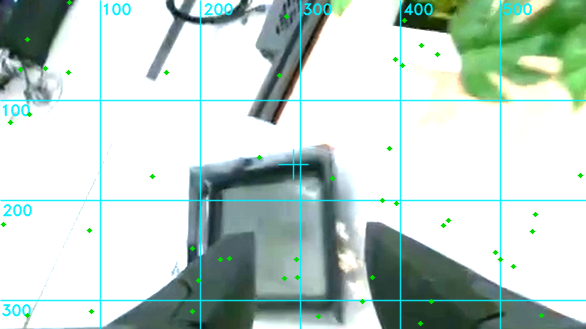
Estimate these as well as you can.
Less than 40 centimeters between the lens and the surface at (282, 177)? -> Yep
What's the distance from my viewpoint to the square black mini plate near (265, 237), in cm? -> Approximately 17 centimeters
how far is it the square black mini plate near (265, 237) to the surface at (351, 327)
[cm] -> Approximately 5 centimeters
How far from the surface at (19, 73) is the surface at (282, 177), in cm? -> Approximately 234 centimeters
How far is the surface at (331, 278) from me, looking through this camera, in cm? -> Approximately 15 centimeters
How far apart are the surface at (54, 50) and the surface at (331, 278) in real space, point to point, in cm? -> Approximately 221 centimeters
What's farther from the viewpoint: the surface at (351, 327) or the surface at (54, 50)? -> The surface at (54, 50)
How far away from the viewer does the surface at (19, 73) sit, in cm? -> Approximately 199 centimeters
